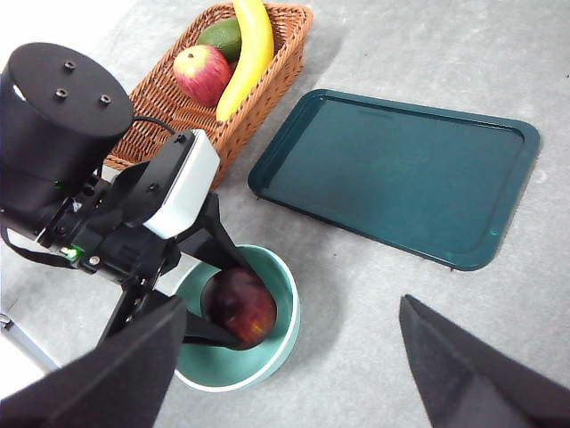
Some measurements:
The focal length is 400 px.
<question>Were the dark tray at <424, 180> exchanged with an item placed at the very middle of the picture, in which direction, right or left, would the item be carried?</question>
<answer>right</answer>
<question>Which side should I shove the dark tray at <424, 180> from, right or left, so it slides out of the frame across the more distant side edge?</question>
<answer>right</answer>
